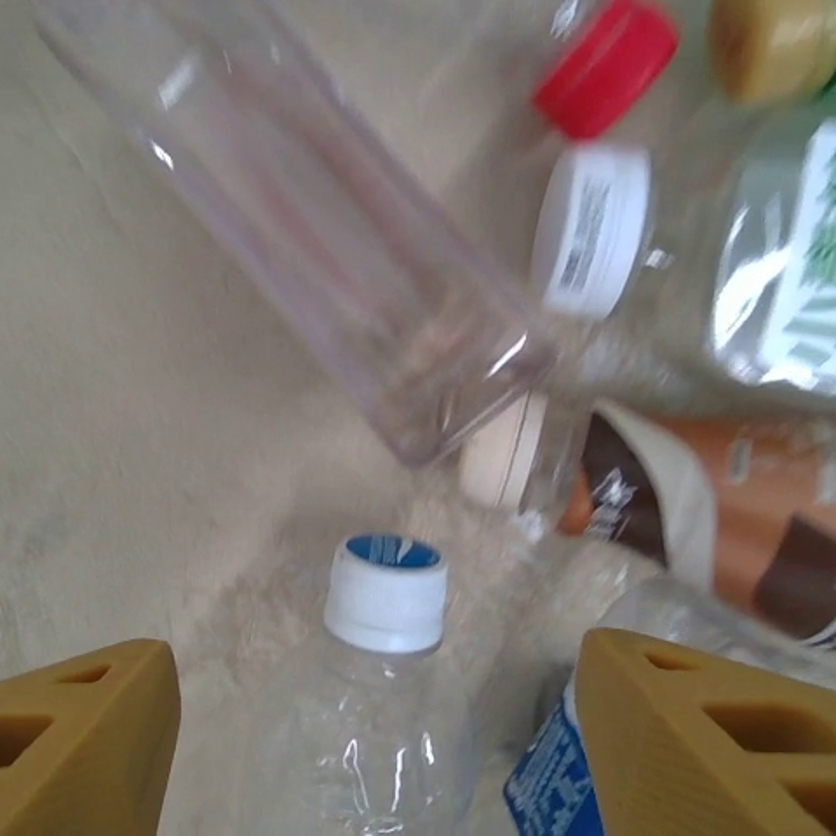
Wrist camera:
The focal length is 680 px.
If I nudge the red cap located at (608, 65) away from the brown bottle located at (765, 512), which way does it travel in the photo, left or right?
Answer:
left
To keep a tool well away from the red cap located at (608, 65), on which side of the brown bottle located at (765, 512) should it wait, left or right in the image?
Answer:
right
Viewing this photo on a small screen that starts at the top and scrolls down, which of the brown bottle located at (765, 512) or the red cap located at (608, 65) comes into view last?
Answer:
the brown bottle
